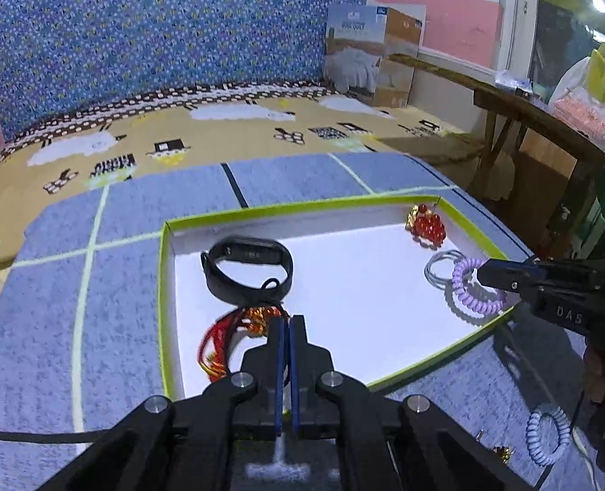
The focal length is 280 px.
Estimate the camera's range to point (87, 159). [centimeters]
=> 49.4
Find the difference in distance from the camera, point (336, 34) versus point (175, 139). [centimeters]
=> 51.0
Is point (155, 132) farther from the camera than point (399, 282), or is it the other way around?
=> point (155, 132)
How far from the camera would you say point (375, 334) is? [centimeters]
=> 17.6
Point (330, 43) closer than 60 cm to the lens? Answer yes or no.
=> No.
